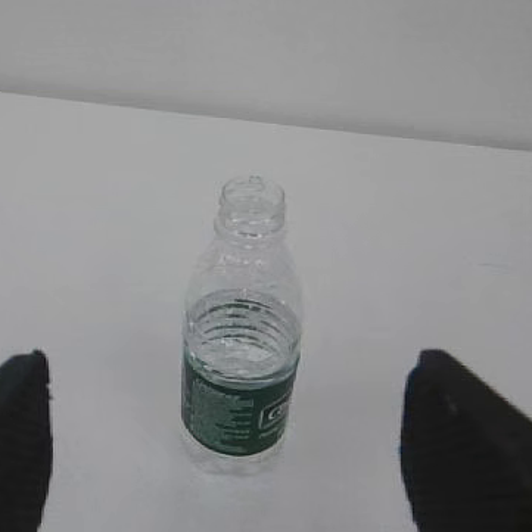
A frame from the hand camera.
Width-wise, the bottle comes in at 58 mm.
